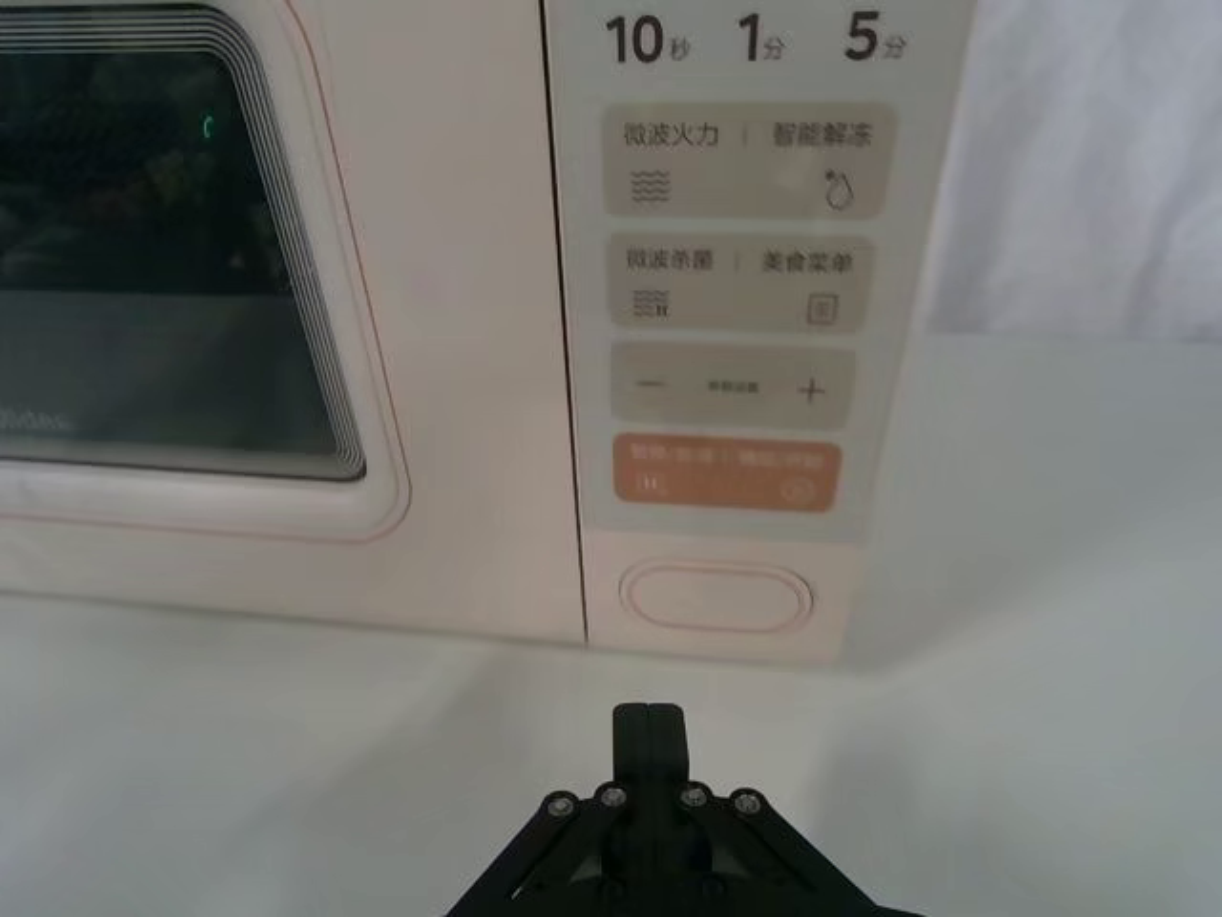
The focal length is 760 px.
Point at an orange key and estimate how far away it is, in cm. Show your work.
Location: (728, 472)
Opposite edges: (614, 466), (839, 478)
Span in pixels = √((839 − 614)² + (478 − 466)²) = 225 px
Actual span ≈ 5.8 cm
Distance = focal length × actual span ÷ span in pixels = 760 × 5.8 ÷ 225 = 19.6 cm
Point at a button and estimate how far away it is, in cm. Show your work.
Location: (713, 598)
Opposite edges: (621, 590), (811, 603)
Span in pixels = √((811 − 621)² + (603 − 590)²) = 190 px
Actual span ≈ 5.6 cm
Distance = focal length × actual span ÷ span in pixels = 760 × 5.6 ÷ 190 = 22.4 cm
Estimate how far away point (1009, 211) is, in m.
0.482
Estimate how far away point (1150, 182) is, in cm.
46.0
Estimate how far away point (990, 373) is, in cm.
41.1
